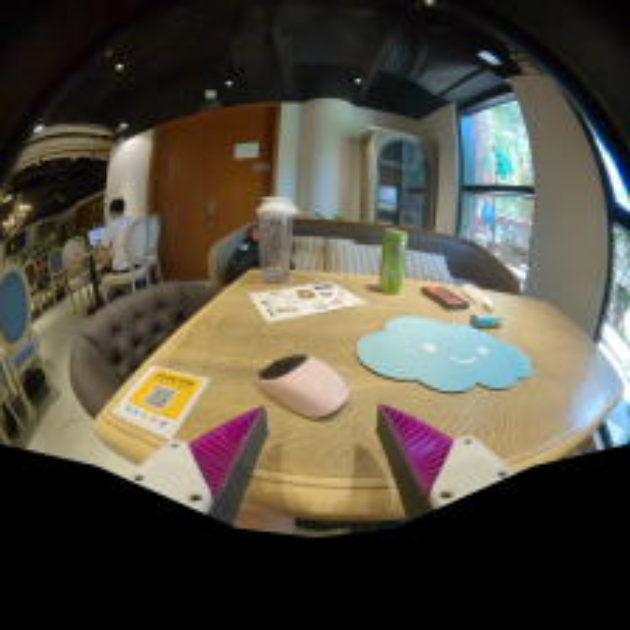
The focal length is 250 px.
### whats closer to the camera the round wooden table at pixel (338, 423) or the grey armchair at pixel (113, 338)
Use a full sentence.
The nearer to the camera, of the round wooden table at pixel (338, 423) and the grey armchair at pixel (113, 338), is the round wooden table.

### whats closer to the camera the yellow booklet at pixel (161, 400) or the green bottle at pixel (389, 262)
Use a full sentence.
The nearer to the camera, of the yellow booklet at pixel (161, 400) and the green bottle at pixel (389, 262), is the yellow booklet.

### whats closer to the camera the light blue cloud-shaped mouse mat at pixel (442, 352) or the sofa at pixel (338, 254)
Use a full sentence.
The nearer to the camera, of the light blue cloud-shaped mouse mat at pixel (442, 352) and the sofa at pixel (338, 254), is the light blue cloud-shaped mouse mat.

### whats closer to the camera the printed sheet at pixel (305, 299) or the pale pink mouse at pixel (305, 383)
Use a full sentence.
The nearer to the camera, of the printed sheet at pixel (305, 299) and the pale pink mouse at pixel (305, 383), is the pale pink mouse.

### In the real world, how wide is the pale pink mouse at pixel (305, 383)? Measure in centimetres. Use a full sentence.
The pale pink mouse at pixel (305, 383) measures 6.1 centimetres across.

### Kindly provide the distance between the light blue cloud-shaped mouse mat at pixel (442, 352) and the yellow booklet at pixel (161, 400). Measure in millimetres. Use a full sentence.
Measured in 3D, the distance from the light blue cloud-shaped mouse mat at pixel (442, 352) to the yellow booklet at pixel (161, 400) is 389 millimetres.

